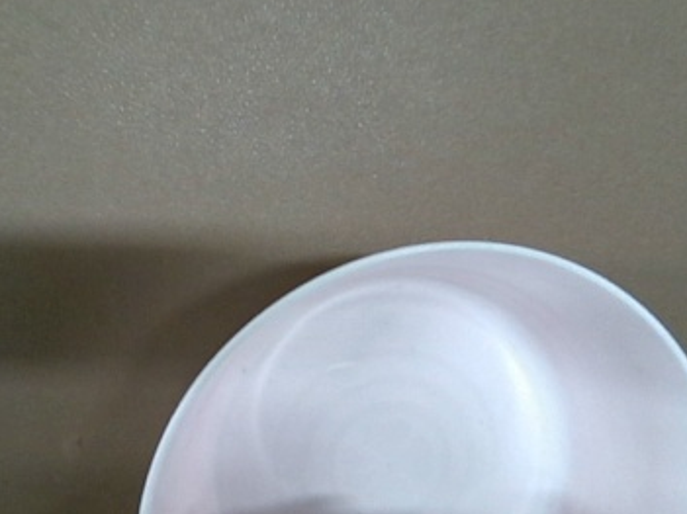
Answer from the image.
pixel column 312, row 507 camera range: 18.5 cm
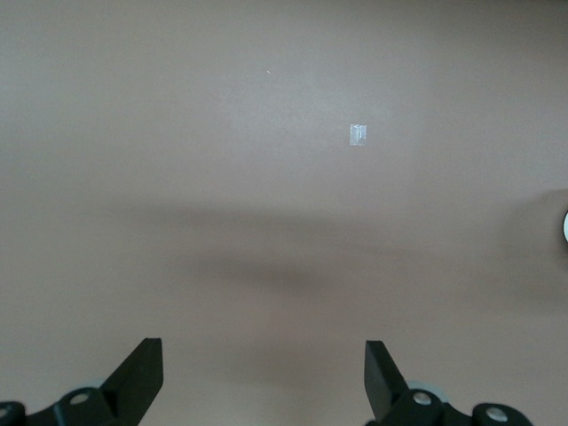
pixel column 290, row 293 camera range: 56.8 cm
